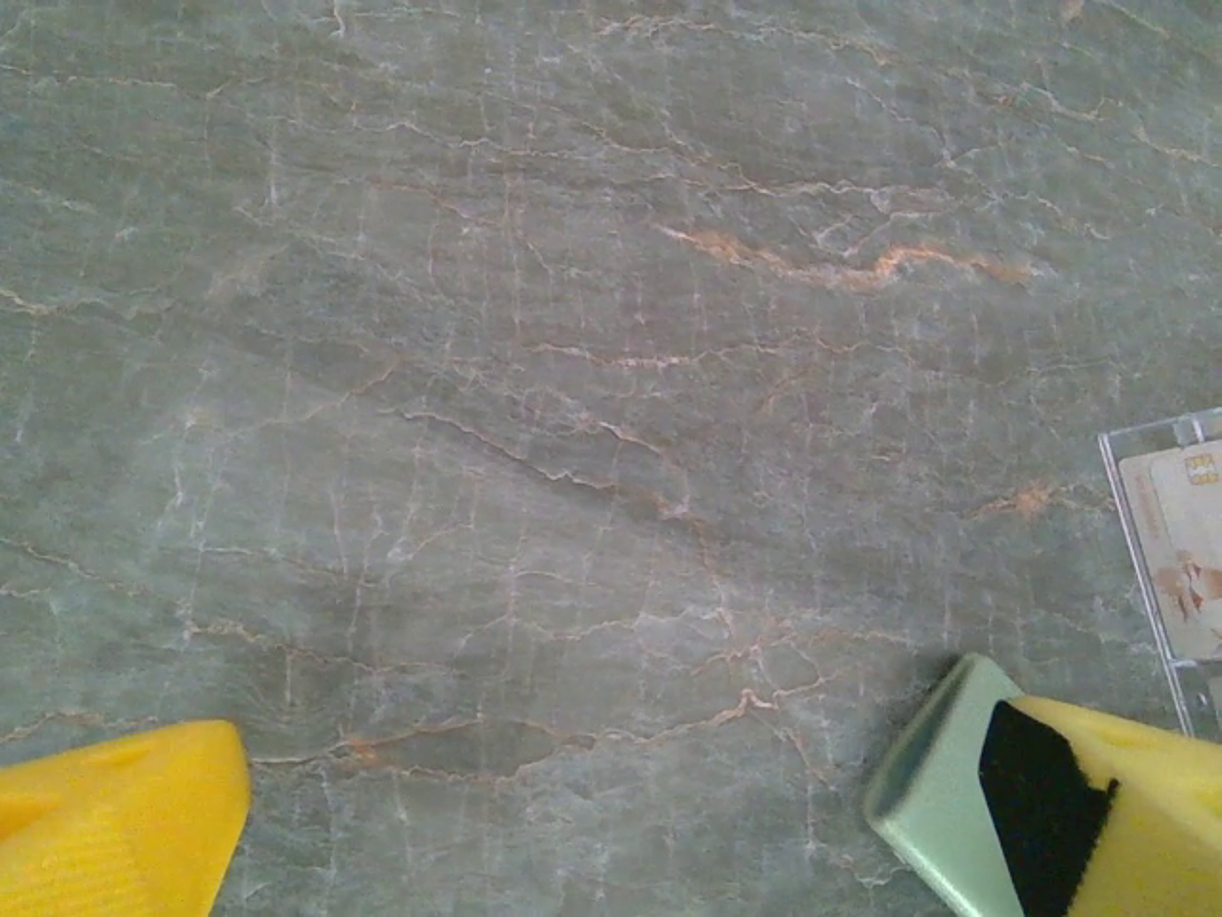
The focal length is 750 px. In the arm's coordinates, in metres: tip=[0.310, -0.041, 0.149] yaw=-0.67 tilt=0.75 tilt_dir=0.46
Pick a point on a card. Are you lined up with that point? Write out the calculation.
Card: pixel (1173, 486)
Spot straight below the gripper: (445, 672)
Offset right in the image ≈ 0.292 m
Offset up in the image ≈ 0.065 m
Image right, in the arm's axes = (cos(yaw), sin(yaw)) = (cos(-0.67), sin(-0.67)) = (0.784, -0.621)
Image up, in the arm's axes = (-sin(yaw), cos(yaw)) = (0.621, 0.784)
Move = offset right · image right + offset up · image up = 0.292 · (0.784, -0.621) + 0.065 · (0.621, 0.784) = (0.269, -0.130) m
Target = tip + move = (0.310, -0.041) + (0.269, -0.130) = (0.579, -0.171) m
Distance to move = √(0.269² + (-0.130)²) = 0.299 m
Lined up (within 0.02 m)? 0.299 ≥ 0.02, so no
